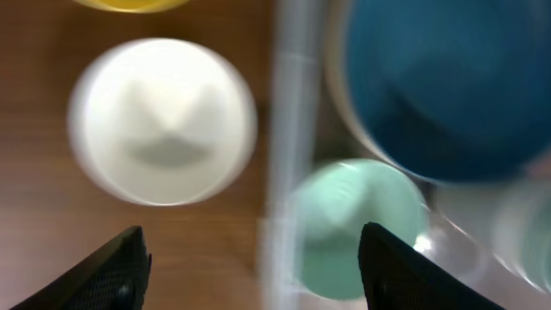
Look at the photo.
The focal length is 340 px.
With respect to the gripper, is the teal cup at pixel <357, 193> located on the left or on the right?
Answer: right
Looking down from my wrist, is the blue bowl at pixel <468, 42> off to my left? (Y/N)
Answer: N
How far should the end effector advance along its axis to be level with the blue bowl at pixel <468, 42>? Round it. Don't use digits.
Answer: twenty-two centimetres
What is the depth gap between the gripper fingertips and the teal cup at pixel <357, 193>, along the approach direction only? Round it. Don't use digits.
Answer: eighteen centimetres
